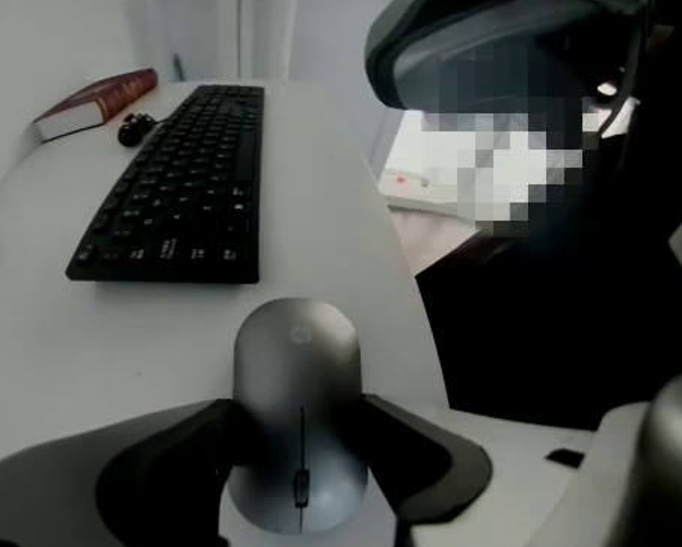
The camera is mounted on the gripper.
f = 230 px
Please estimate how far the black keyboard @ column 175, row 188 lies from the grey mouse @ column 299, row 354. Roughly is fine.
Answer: 6 in
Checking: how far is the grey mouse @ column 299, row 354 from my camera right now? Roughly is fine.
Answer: 4 in
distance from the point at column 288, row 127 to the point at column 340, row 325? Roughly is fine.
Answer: 11 in
